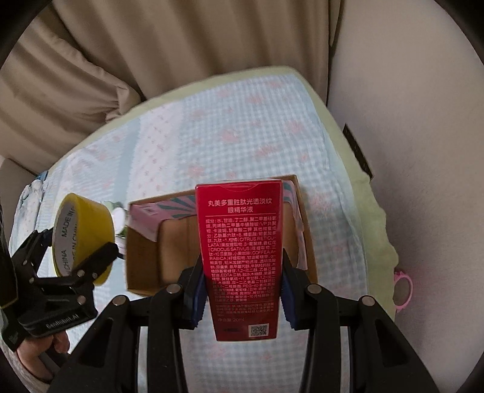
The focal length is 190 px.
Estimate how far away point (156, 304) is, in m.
0.06
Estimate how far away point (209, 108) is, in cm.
48.7
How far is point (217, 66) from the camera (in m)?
0.59
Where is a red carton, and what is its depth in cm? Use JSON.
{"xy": [239, 214], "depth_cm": 8.7}
